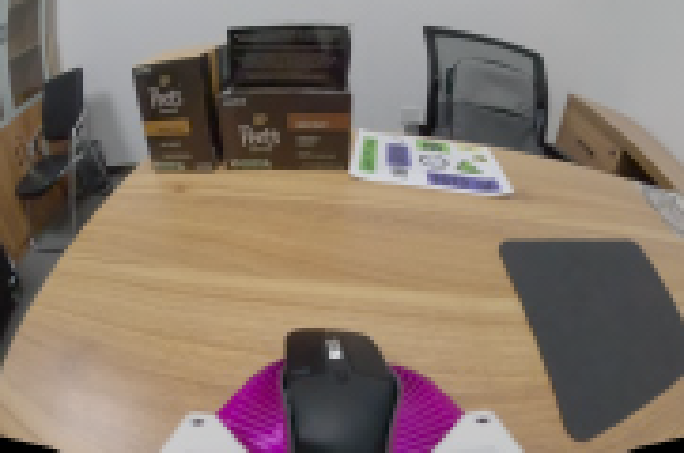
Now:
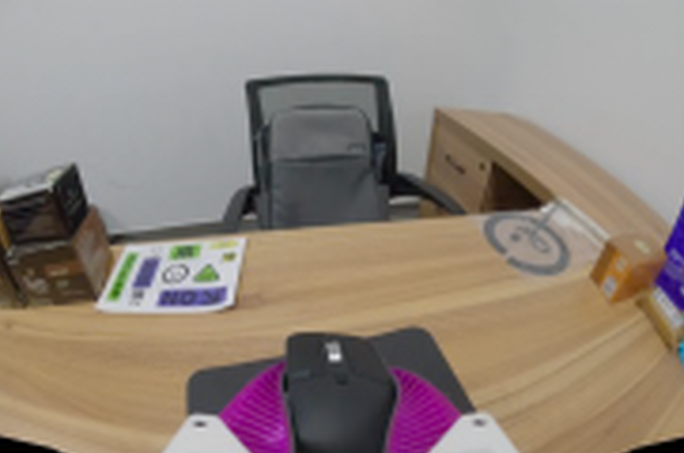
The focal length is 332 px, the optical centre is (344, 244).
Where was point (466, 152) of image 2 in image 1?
[598, 139]
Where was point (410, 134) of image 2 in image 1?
hidden
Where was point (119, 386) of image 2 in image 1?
[416, 249]
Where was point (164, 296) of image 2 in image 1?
[433, 176]
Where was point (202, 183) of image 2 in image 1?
hidden
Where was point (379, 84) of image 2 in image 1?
[536, 60]
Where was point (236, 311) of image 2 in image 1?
[511, 200]
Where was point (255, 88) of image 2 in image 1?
[432, 35]
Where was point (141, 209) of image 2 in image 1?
hidden
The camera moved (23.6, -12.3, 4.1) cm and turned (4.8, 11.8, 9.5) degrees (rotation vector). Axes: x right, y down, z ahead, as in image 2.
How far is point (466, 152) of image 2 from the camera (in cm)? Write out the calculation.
Match in image 1: (598, 139)
Lens distortion: too large to triangulate
Depth by eye ≈ 103.2 cm
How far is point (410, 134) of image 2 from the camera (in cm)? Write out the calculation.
Match in image 1: hidden, so can't triangulate
Depth by eye ≈ 162.5 cm
